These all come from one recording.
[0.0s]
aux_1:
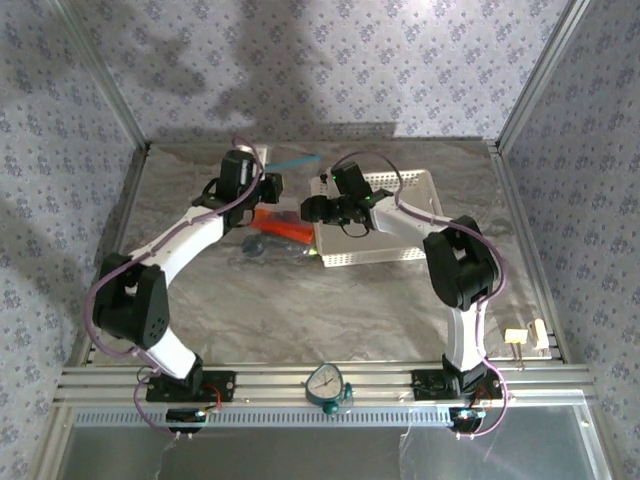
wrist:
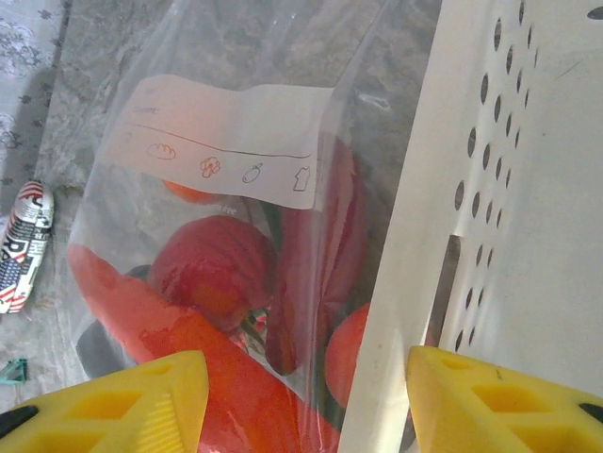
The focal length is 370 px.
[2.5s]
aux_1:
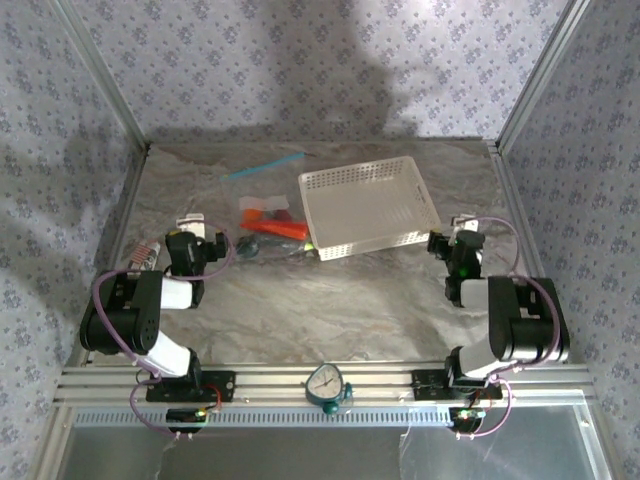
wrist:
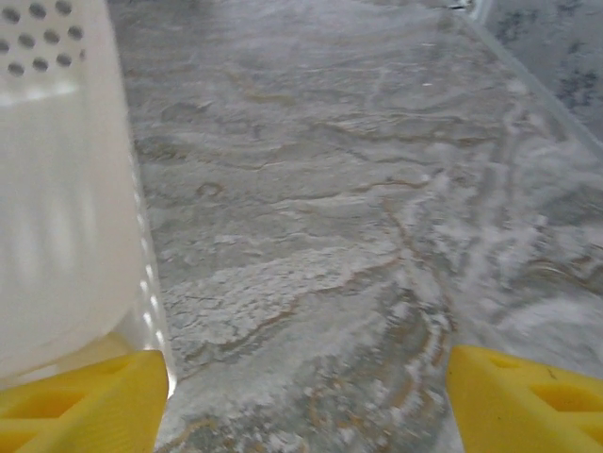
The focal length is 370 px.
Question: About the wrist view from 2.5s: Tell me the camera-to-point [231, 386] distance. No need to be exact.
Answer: 0.14 metres

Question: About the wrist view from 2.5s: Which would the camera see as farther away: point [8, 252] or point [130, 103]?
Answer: point [130, 103]

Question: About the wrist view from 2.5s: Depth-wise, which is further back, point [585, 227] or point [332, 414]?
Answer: point [585, 227]

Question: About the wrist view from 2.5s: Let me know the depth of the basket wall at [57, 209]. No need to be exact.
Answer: 0.20 metres

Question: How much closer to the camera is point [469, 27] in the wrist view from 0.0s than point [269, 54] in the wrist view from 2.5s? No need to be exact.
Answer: 0.21 metres

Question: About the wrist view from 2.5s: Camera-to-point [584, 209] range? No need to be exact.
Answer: 0.20 metres

